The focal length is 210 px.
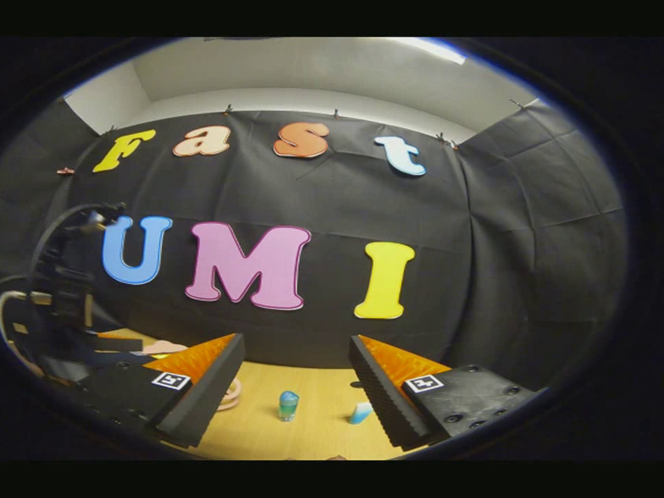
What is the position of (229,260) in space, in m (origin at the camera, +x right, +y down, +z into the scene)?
(-0.285, 0.033, 0.538)

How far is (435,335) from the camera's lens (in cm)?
63.5

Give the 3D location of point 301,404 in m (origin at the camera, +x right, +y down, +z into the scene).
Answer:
(-0.058, 0.478, 0.410)

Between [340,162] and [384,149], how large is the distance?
0.658ft

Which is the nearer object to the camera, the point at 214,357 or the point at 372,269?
the point at 214,357

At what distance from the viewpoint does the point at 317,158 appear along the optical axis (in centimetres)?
61.6

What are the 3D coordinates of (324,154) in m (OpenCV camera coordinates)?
(-0.010, -0.353, 0.620)

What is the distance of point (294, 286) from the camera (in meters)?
0.563

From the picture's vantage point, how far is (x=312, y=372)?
59.8 cm

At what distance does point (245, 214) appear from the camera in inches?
22.15

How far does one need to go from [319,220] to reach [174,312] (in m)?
0.578

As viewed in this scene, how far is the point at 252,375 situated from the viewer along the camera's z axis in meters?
0.524

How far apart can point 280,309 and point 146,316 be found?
1.751 ft

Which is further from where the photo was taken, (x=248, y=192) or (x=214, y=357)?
(x=248, y=192)

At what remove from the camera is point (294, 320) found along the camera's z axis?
56.6 cm

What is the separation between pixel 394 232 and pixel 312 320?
0.389 metres

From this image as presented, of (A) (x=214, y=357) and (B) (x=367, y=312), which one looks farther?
(B) (x=367, y=312)

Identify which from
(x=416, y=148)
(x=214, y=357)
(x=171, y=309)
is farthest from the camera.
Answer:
(x=416, y=148)

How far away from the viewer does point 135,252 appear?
48.1 cm

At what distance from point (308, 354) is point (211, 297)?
0.361m

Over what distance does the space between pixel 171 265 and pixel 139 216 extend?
25.6cm

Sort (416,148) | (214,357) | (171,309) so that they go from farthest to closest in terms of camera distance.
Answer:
(416,148)
(171,309)
(214,357)

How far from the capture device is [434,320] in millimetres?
634
